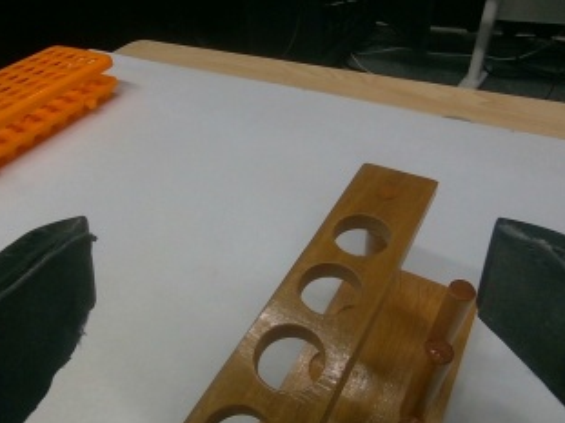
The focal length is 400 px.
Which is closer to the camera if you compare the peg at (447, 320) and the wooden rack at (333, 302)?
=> the peg
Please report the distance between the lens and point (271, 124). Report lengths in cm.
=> around 38.8 cm
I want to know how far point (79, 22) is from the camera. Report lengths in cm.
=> around 112.8 cm
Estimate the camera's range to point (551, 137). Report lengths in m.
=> around 0.366 m
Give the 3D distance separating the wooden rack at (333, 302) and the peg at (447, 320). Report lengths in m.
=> around 0.073 m
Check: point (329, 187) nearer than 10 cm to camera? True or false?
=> false
